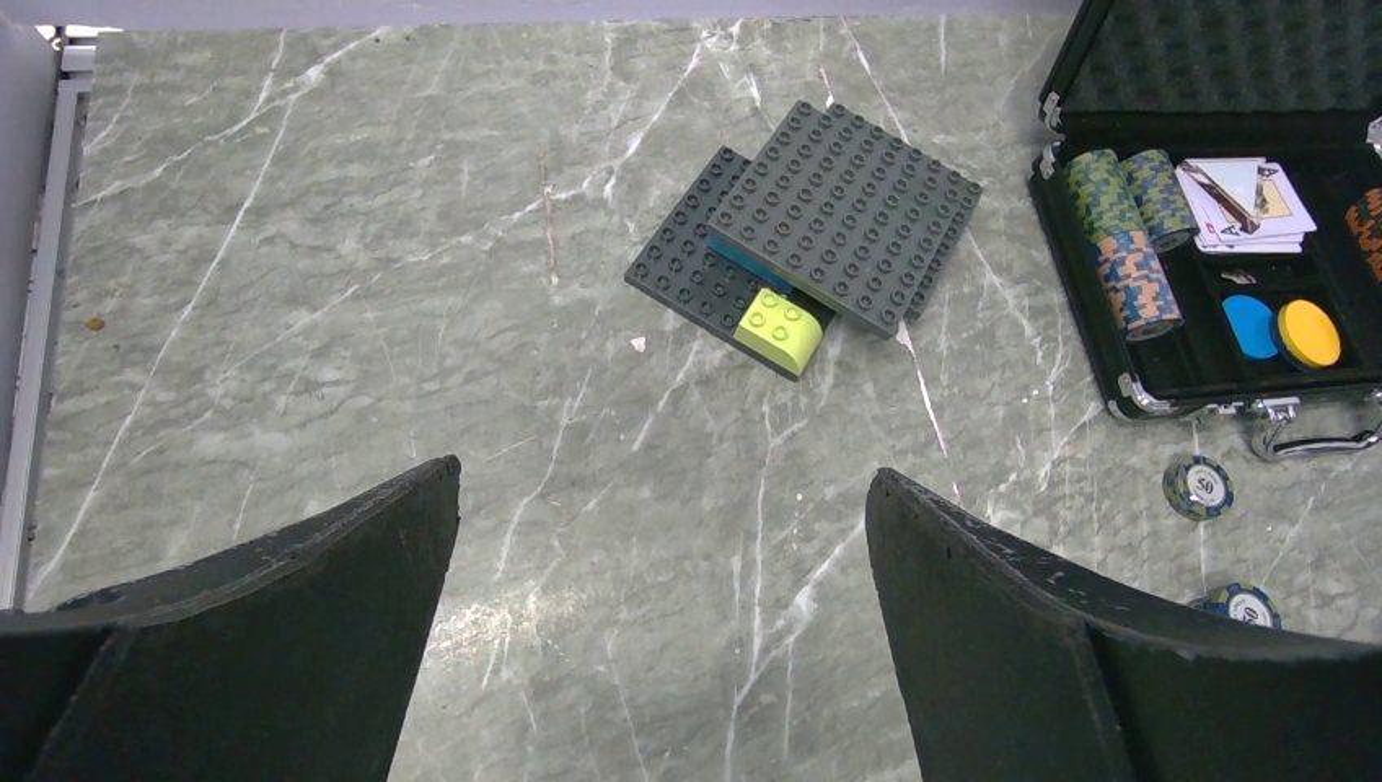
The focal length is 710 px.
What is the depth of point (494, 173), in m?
0.471
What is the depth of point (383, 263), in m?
0.437
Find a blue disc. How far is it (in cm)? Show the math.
Location: (1250, 313)
Opposite edges: (1241, 295), (1267, 357)
Span in pixels = sqrt((1267 - 1241)^2 + (357 - 295)^2) = 67 px
Actual span: about 4.8 cm
Depth = focal length * actual span / span in pixels = 710 * 4.8 / 67 = 50.9 cm
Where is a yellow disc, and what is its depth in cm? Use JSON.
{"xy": [1307, 329], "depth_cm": 49.4}
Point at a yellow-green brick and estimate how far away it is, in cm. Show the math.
Location: (779, 329)
Opposite edges: (747, 311), (812, 351)
Span in pixels = sqrt((812 - 747)^2 + (351 - 311)^2) = 76 px
Actual span: about 4.7 cm
Depth = focal length * actual span / span in pixels = 710 * 4.7 / 76 = 43.9 cm
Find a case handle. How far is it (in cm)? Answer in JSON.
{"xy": [1278, 411], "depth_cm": 45.4}
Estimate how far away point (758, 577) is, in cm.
40.1
